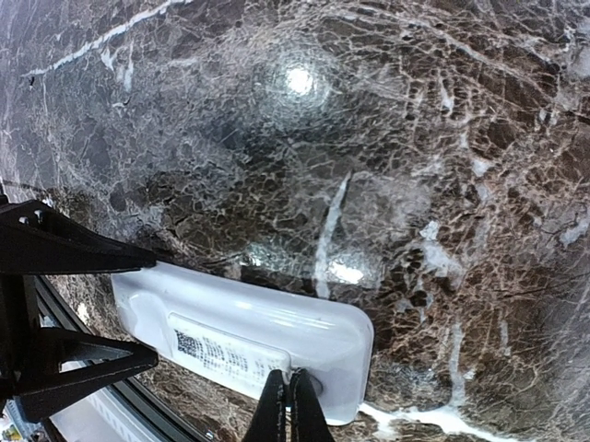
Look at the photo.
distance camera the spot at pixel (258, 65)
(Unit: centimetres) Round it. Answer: 10
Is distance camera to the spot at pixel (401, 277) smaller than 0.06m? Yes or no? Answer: No
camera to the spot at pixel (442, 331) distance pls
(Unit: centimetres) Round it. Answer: 9
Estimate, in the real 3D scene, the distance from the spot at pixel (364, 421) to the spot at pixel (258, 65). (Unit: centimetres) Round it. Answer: 15
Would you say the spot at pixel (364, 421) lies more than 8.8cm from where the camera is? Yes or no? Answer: Yes
